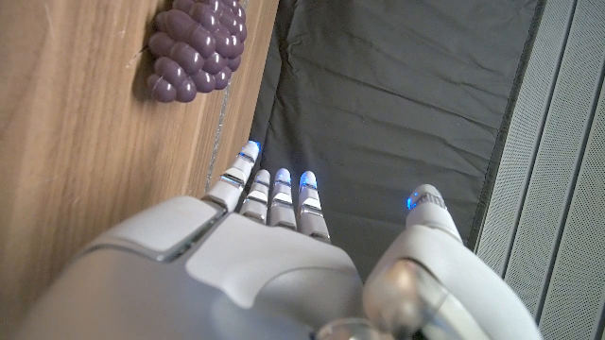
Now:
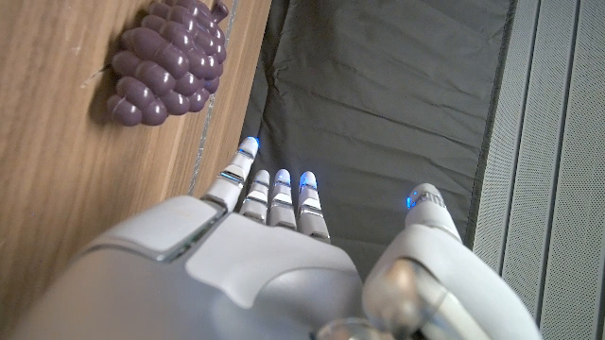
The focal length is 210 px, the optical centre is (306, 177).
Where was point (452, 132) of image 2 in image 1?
[470, 112]
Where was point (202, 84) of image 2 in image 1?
[226, 63]
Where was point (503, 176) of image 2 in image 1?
[522, 158]
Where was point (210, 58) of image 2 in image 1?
[233, 37]
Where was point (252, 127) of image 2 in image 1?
[266, 104]
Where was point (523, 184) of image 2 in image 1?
[543, 164]
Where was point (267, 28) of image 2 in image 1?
[282, 0]
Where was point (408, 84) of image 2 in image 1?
[427, 60]
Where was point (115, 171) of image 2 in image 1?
[152, 143]
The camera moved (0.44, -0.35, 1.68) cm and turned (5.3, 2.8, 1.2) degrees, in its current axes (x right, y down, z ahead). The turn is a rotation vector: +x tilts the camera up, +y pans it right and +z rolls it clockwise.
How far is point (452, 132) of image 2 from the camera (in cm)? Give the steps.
Same point in image 1: (470, 112)
Lens distortion: small
With the camera's turn undone = (470, 112) rotated by (-5.3, -2.8, -1.2) degrees = (449, 132)
Shift in x = 449 - 452 = -3 px, too small to triangulate
Depth ≈ 71.8 cm
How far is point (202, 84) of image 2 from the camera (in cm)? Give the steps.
Same point in image 1: (226, 63)
Lens distortion: small, but non-square pixels can throw off triangulation
Depth ≈ 18.0 cm
